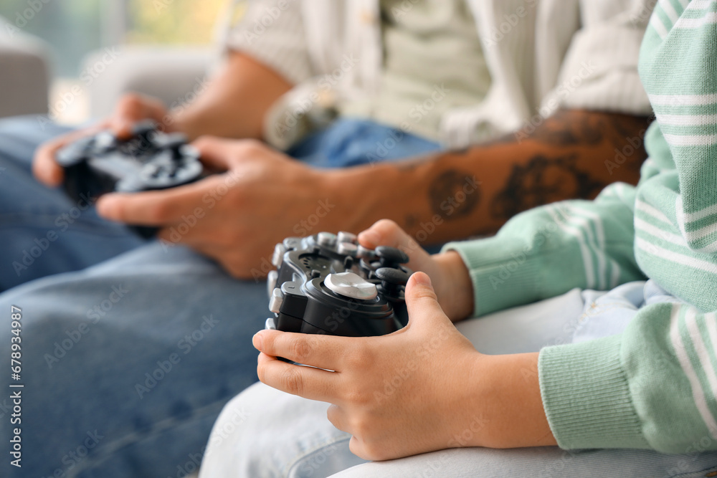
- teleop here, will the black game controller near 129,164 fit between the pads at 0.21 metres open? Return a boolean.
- True
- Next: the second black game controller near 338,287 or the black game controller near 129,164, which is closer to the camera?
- The second black game controller, I think.
